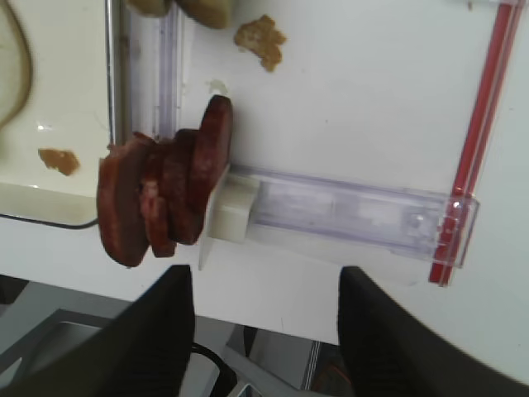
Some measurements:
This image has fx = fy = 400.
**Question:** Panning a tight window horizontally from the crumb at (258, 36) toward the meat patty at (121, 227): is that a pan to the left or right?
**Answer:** Left.

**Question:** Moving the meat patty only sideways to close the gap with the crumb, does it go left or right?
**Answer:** Right.

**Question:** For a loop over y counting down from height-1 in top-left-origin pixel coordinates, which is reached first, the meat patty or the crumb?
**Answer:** The meat patty.

